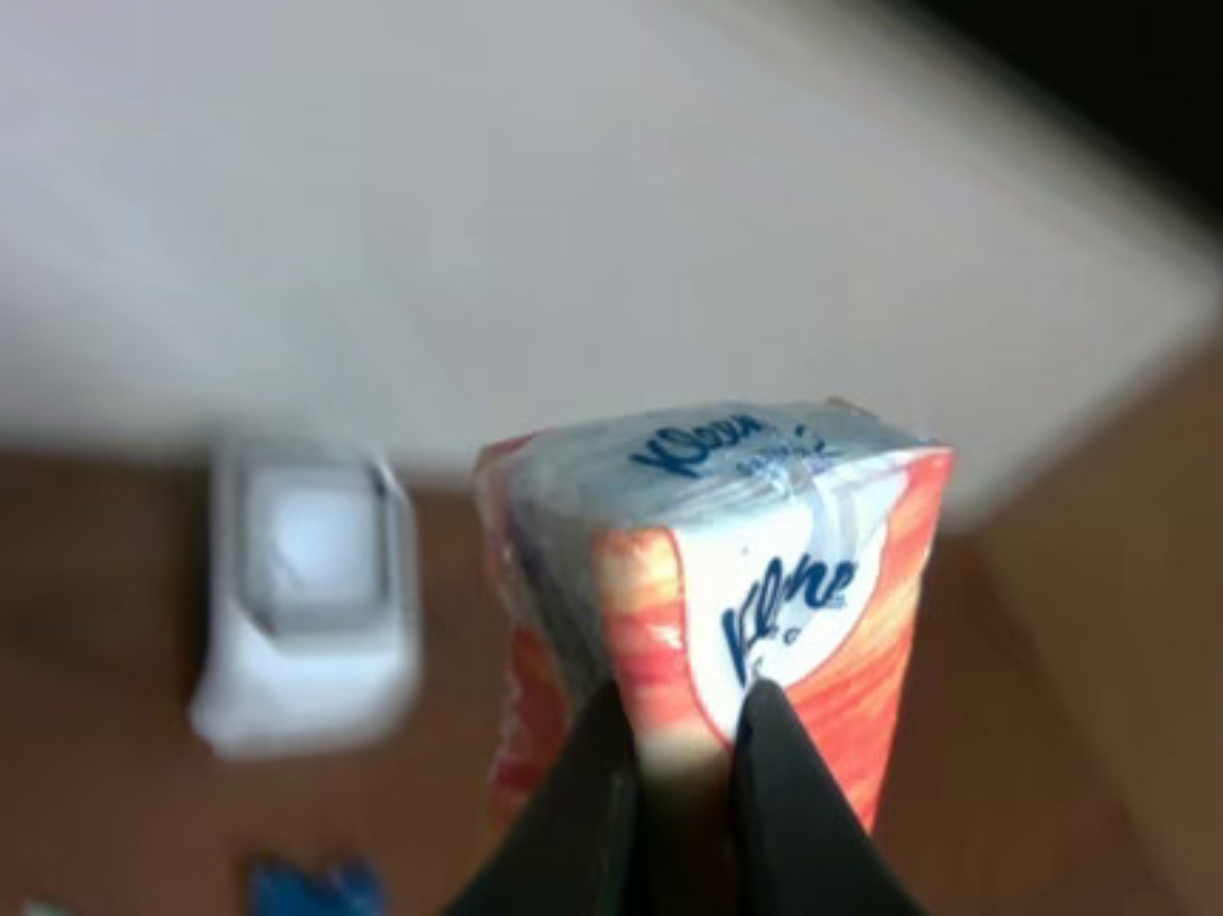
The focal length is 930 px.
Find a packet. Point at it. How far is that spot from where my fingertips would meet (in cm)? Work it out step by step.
Where the fingertips would meet: pixel (666, 733), depth ≈ 9.5 cm
Packet: pixel (709, 533), depth ≈ 8.2 cm
Ahead = object depth − fingertip depth = 8.2 − 9.5 = -1.3 cm
Right of the fingertips ≈ 0.4 cm
Down from the fingertips ≈ -2.2 cm
Straight-line distance = √(ahead² + right² + down²) = √((-1.3)² + 0.4² + (-2.2)²) = 2.6 cm
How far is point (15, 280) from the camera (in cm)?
38.4
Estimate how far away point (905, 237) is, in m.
0.588
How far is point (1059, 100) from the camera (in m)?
0.534
